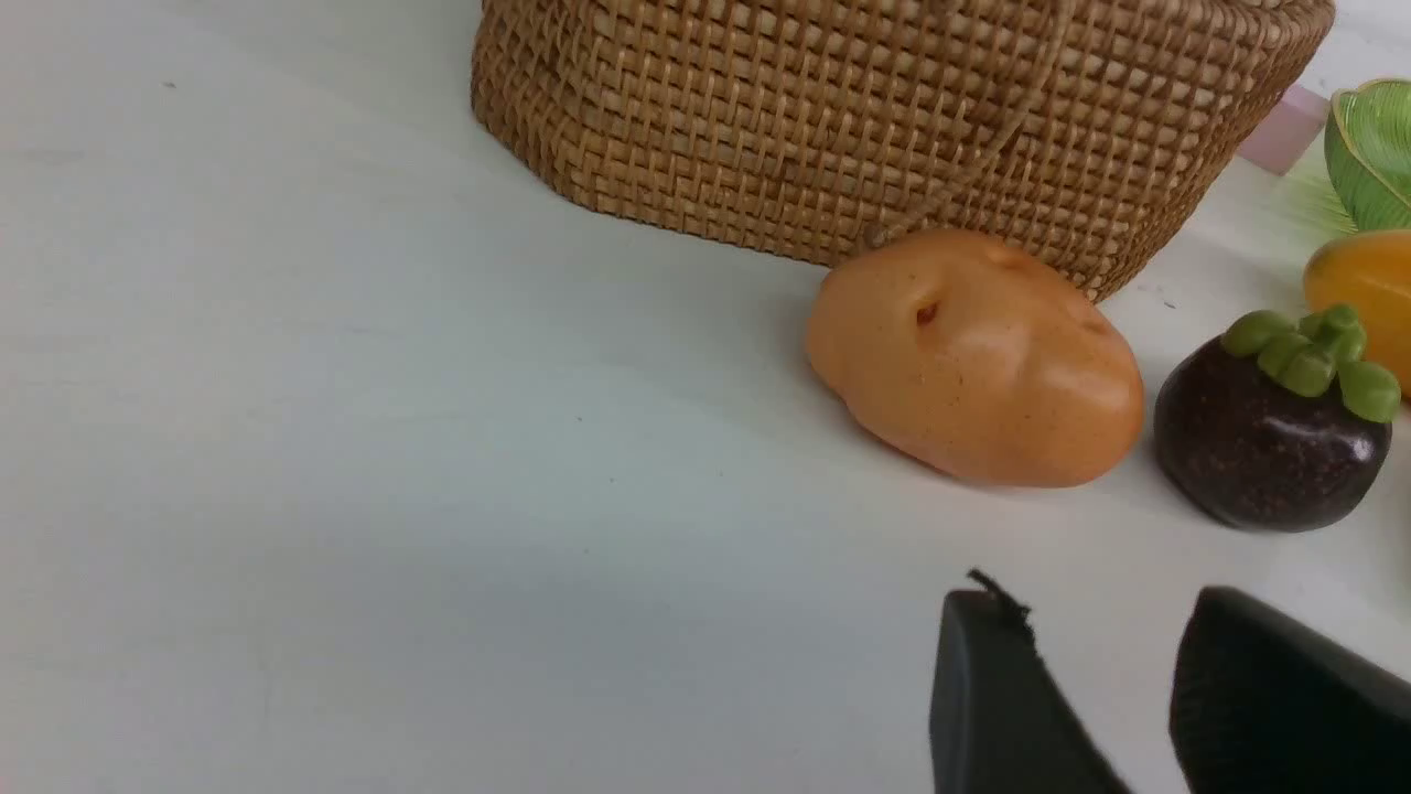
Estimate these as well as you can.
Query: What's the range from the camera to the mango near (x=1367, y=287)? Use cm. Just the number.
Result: 38
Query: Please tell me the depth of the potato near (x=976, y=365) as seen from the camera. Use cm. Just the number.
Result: 25
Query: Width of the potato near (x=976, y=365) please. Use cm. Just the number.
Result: 6
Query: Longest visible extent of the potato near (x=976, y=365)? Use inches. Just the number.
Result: 4
